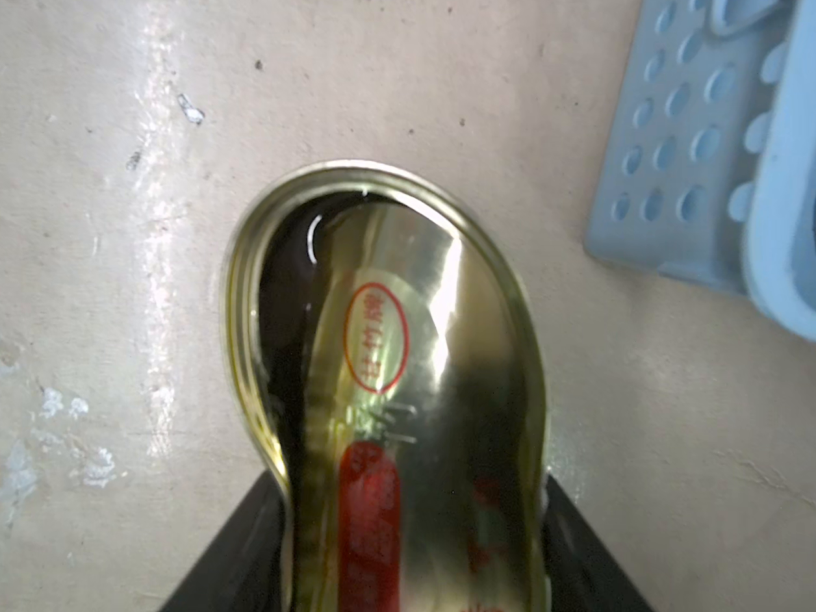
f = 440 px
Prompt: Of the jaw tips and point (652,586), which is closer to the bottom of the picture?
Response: Point (652,586)

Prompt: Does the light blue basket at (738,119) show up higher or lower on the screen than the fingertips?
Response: Higher

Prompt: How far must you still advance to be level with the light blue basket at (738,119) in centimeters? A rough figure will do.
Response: 6 cm

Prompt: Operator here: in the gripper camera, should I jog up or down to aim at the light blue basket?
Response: Up

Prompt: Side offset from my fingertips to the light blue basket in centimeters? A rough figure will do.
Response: Right by 9 cm

